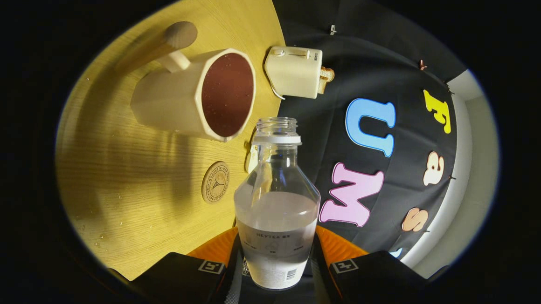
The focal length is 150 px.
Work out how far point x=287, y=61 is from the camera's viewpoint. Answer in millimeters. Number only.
332
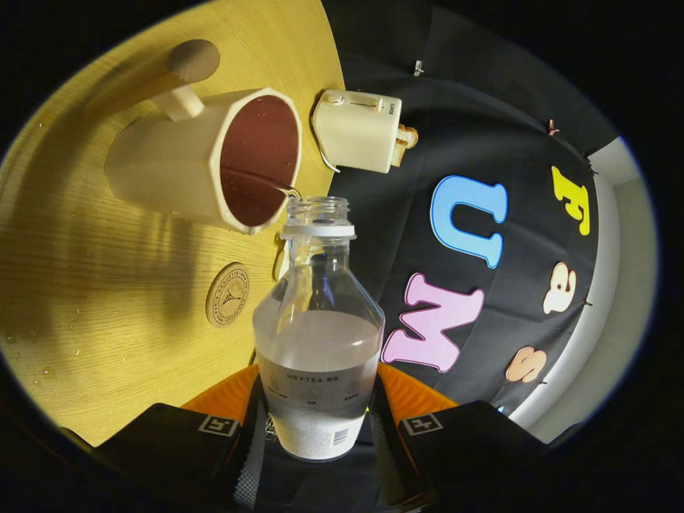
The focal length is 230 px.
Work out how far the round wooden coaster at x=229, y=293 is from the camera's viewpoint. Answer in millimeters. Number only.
248
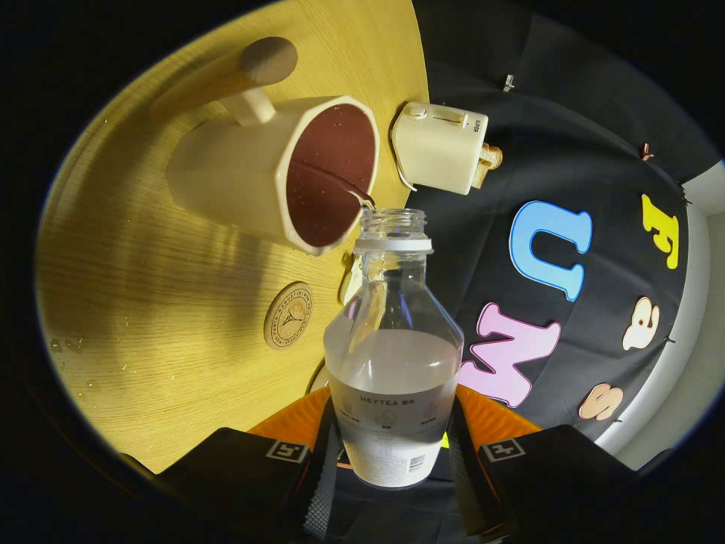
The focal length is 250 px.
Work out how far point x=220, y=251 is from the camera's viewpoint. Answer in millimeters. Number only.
167
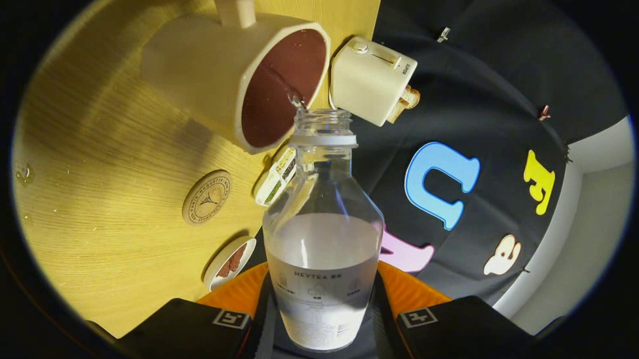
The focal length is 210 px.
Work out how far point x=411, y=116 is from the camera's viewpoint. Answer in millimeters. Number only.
708
